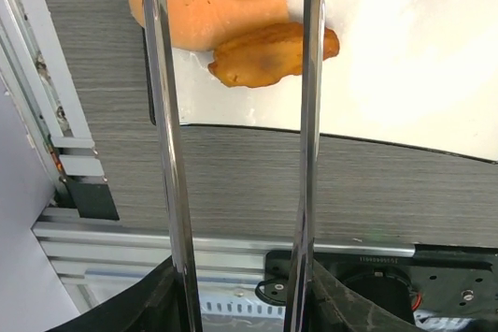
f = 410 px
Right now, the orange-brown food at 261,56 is 111 millimetres from the gripper tips.
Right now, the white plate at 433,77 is 156 millimetres from the gripper tips.
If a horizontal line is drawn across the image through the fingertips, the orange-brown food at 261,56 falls above it.
